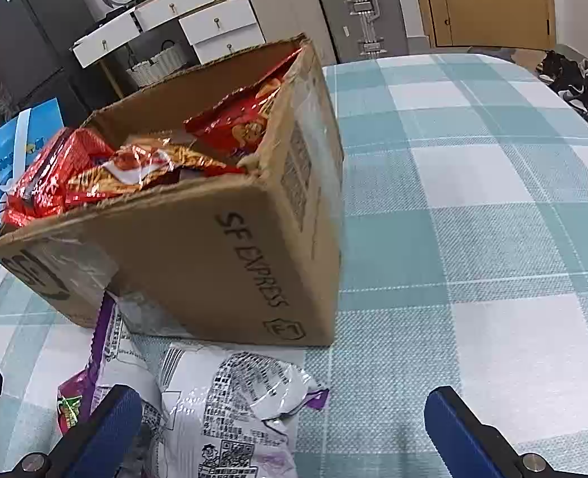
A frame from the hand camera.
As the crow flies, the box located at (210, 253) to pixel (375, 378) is 8.8 cm.
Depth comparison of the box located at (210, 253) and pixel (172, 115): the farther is pixel (172, 115).
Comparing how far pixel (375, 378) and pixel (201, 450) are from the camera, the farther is pixel (375, 378).
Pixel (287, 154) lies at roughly 10.7 cm from the camera.
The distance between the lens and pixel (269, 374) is 12.7 cm.
